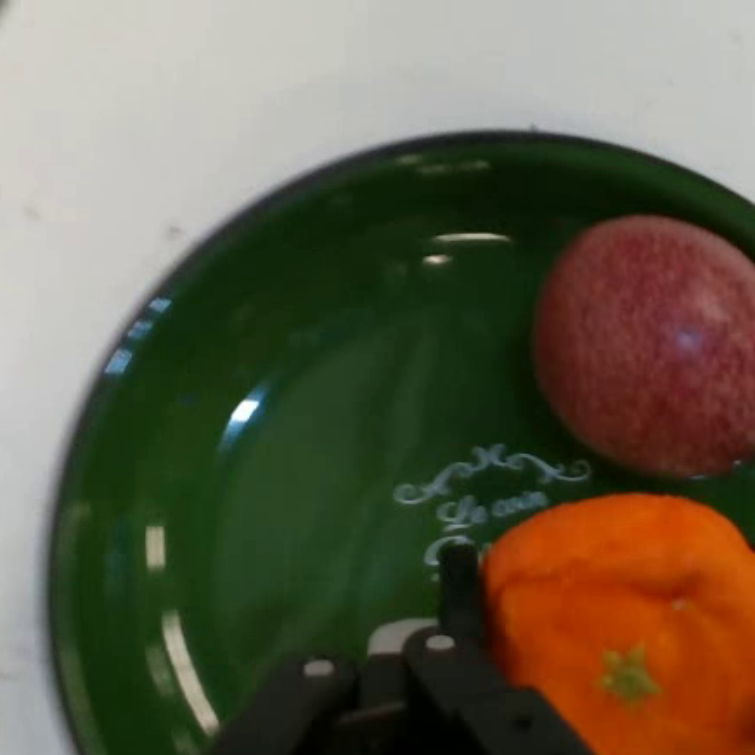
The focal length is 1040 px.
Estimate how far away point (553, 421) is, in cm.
29.0
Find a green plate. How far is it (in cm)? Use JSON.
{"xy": [316, 407], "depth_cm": 30.0}
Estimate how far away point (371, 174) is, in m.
0.28
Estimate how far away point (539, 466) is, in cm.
28.8
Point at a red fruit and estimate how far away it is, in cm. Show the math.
Position in the image: (667, 355)
Endpoints: (666, 219), (666, 473)
Size in the image = 473 - 219 = 254 px
Actual size ~ 6.1 cm
Distance = focal length * actual size / size in the image = 1040 * 6.1 / 254 = 25.0 cm
